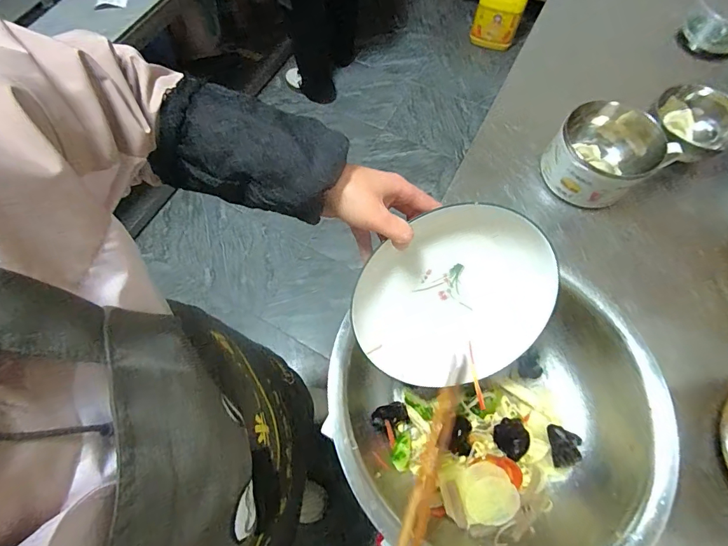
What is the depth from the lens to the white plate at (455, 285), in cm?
41.2
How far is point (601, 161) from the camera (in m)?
0.566
